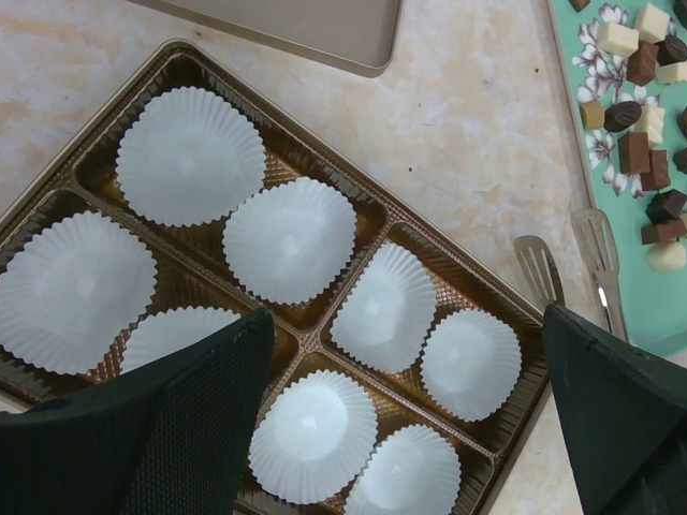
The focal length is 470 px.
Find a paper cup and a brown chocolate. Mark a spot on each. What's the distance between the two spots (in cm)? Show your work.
Paper cup: at (190, 161), depth ≈ 28.8 cm
Brown chocolate: at (632, 142), depth ≈ 40.5 cm
Offset in the image plane ≈ 33.6 cm
Depth offset = 40.5 - 28.8 = 11.7 cm
Distance = √(offset in the image plane² + depth offset²) = √(33.6² + 11.7²) = 35.6 cm
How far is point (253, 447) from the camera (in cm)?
29.2
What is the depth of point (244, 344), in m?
0.122
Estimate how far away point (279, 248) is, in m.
0.291
